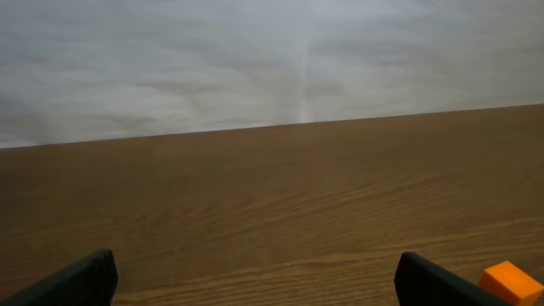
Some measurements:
Exercise: find the lateral displacement from the fingertips to the small orange cube at x=505, y=282. [centimeters] Roughly is fine. Write numbers in words.
Answer:
right nineteen centimetres
Project the fingertip-to-small orange cube at x=505, y=282 vector onto the approach axis: how long is it? [centimeters] Roughly is fine. Write numbers in words.
Answer:
ten centimetres
vertical distance from gripper axis to the small orange cube at x=505, y=282 (end-effector frame)? [centimeters] Roughly is fine. Write numbers in words.
Answer:
down ten centimetres
